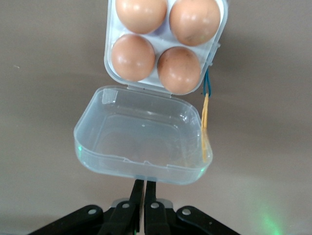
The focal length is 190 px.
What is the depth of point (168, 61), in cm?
17.7
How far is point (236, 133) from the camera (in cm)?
28.6
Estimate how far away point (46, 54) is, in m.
0.213
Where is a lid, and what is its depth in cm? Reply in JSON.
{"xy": [144, 137], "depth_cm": 20.5}
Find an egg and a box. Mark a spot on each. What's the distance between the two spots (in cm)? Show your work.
Egg: pixel (178, 69), depth ≈ 17.5 cm
Box: pixel (166, 44), depth ≈ 17.8 cm
Difference in the image plane ≈ 2.8 cm
Depth difference = 17.8 - 17.5 = 0.3 cm
Distance = sqrt(difference in the image plane^2 + depth difference^2) = sqrt(2.8^2 + 0.3^2) = 2.8 cm
